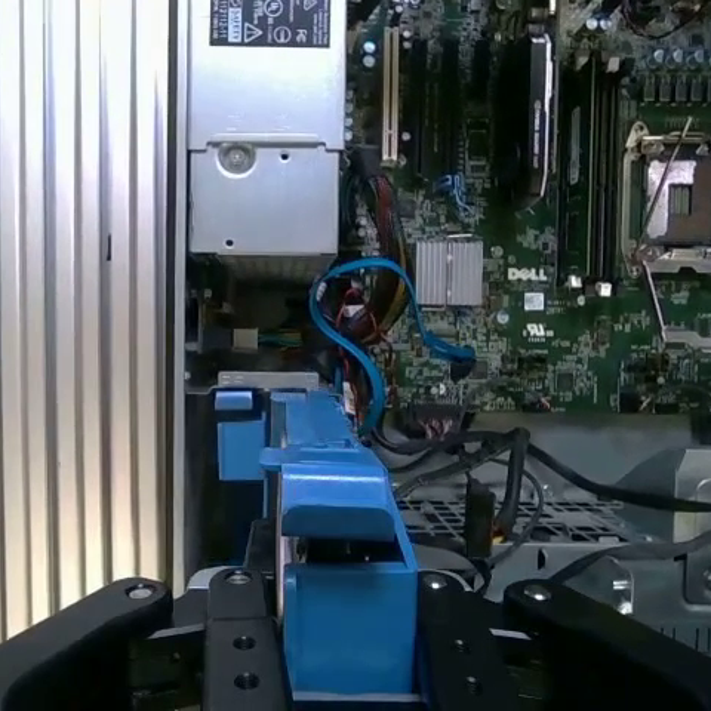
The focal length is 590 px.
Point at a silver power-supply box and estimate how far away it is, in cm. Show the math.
Position in the image: (267, 58)
Endpoints: (188, 140), (344, 140)
Apparent span = 344 - 188 = 156 px
Actual span ~ 6.5 cm
Depth = focal length * actual span / apparent span = 590 * 6.5 / 156 = 24.6 cm
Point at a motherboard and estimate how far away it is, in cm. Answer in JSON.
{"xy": [533, 169], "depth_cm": 31.9}
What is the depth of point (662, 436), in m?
0.405
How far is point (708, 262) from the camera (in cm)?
38.3
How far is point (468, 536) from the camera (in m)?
0.201
